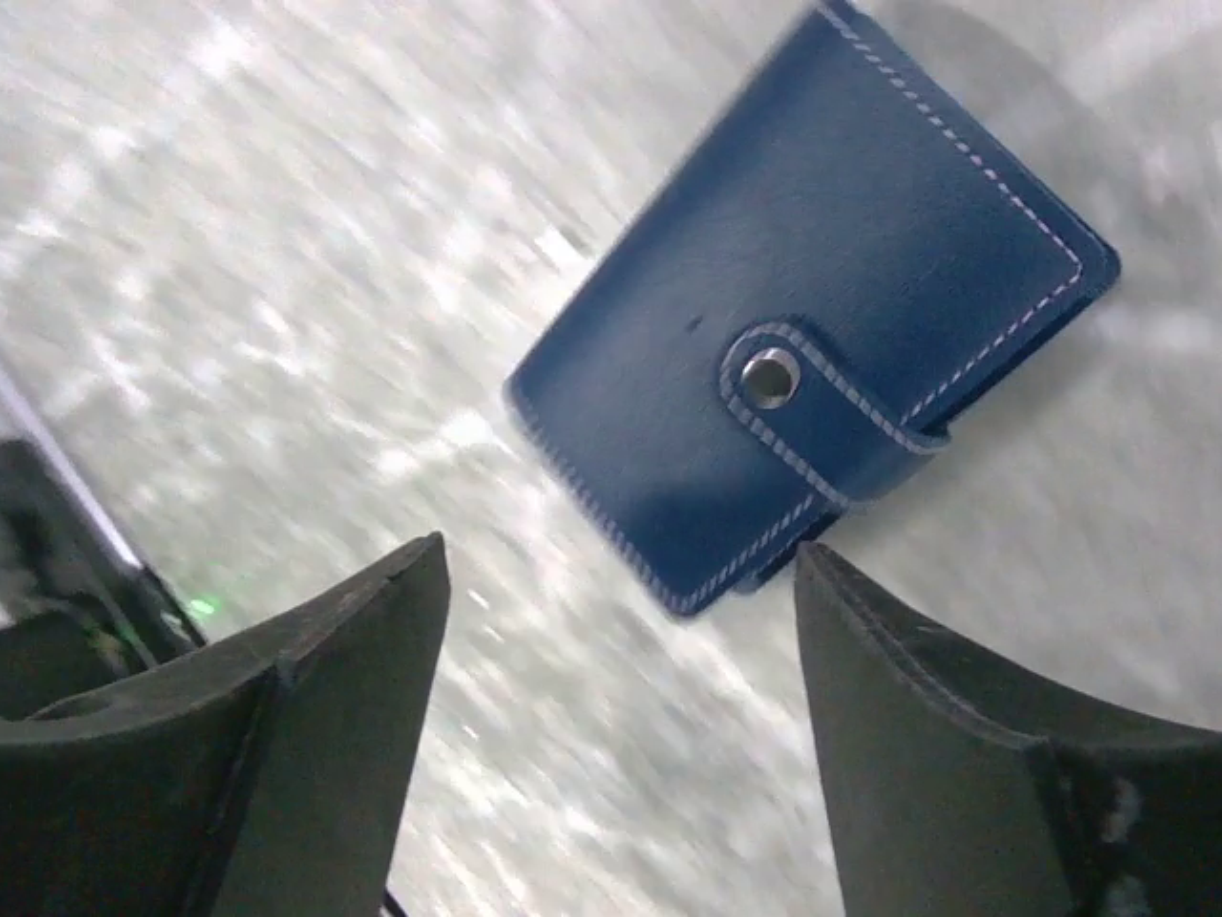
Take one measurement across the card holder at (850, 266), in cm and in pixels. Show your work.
Actual size ~ 10.1 cm
Edges: (591, 516), (980, 127)
Size in pixels = sqrt((980 - 591)**2 + (516 - 127)**2) = 550 px
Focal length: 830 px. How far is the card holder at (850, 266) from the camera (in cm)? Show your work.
Depth = focal length * actual size / size in pixels = 830 * 10.1 / 550 = 15.2 cm
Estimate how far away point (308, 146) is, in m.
0.235
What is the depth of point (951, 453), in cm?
17.1
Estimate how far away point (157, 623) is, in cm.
31.0
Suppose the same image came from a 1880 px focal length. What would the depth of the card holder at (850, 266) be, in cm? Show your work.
Depth = focal length * actual size / size in pixels = 1880 * 10.1 / 550 = 34.5 cm
